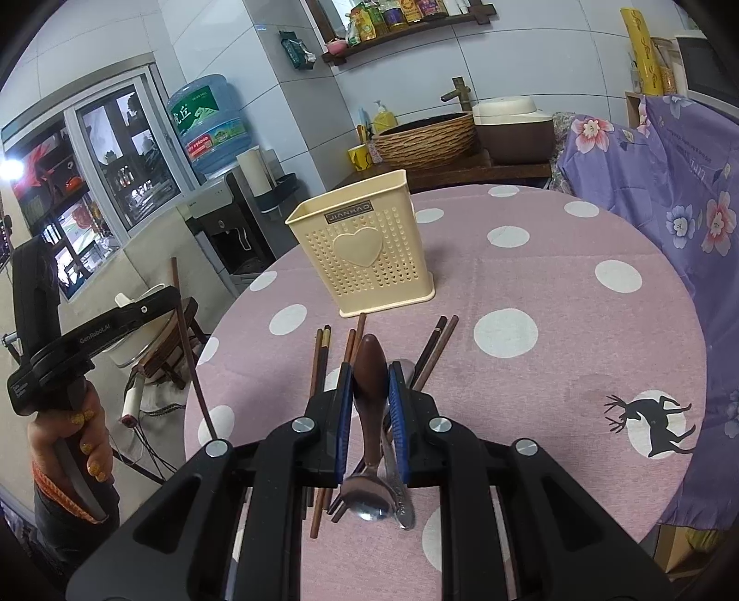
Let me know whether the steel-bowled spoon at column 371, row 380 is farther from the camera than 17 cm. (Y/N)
N
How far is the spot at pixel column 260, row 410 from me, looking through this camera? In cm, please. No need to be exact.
31
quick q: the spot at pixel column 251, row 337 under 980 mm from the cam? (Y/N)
Y
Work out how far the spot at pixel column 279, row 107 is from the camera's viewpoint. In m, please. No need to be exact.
0.83
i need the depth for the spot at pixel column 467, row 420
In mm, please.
217
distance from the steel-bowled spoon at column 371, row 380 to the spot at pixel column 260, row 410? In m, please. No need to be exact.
0.26
